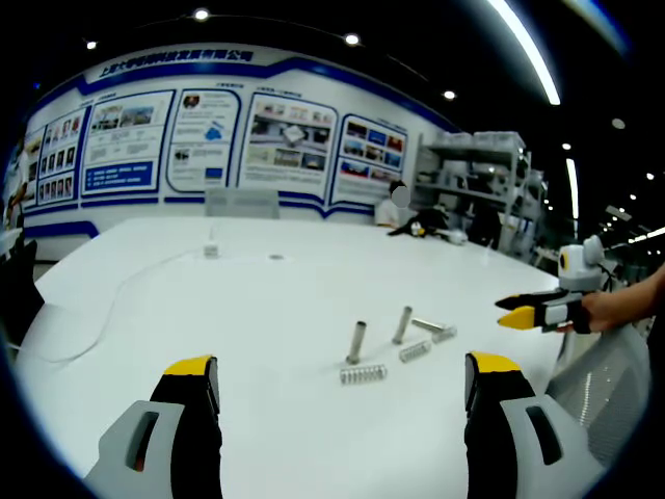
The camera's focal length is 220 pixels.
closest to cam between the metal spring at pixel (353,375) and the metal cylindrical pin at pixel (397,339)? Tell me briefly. The metal spring.
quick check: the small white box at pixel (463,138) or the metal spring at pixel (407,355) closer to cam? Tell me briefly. The metal spring is closer to the camera.
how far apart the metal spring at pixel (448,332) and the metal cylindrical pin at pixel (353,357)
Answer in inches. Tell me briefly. ~7.5 inches
